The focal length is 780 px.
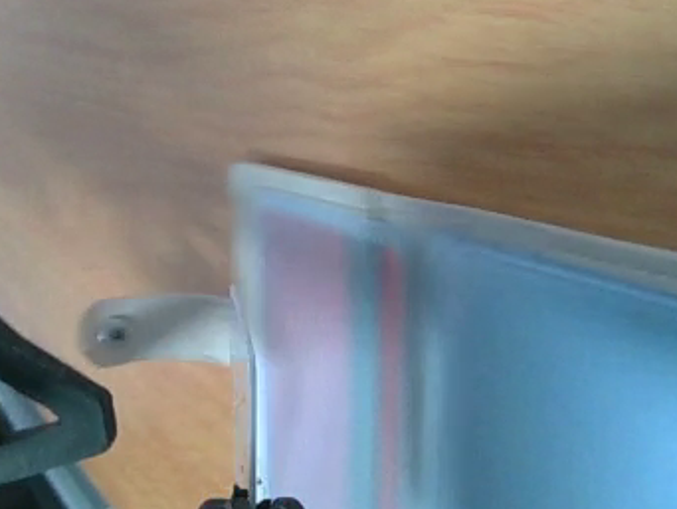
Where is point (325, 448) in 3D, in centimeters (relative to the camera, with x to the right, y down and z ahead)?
(-0.3, 4.7, 18.7)

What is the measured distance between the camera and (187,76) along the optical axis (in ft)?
0.745

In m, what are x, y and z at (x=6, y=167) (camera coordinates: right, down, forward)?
(-0.185, -0.049, 0.418)

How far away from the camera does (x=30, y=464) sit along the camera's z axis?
200 mm

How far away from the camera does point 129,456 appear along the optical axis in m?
0.328

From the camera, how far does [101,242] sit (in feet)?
1.023

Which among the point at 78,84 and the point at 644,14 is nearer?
the point at 644,14

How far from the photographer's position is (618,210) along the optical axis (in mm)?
123

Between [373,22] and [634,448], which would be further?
[373,22]

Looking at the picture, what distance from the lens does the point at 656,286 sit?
114 millimetres

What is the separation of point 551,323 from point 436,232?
30 millimetres

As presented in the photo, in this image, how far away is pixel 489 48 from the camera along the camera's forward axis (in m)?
0.137

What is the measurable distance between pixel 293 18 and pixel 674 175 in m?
0.097

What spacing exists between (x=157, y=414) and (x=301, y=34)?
0.563 ft

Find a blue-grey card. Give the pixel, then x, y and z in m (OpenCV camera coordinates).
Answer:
(610, 468), at (0.040, 0.032, 0.122)

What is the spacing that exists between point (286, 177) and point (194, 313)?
6.2 cm

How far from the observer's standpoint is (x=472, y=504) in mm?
147
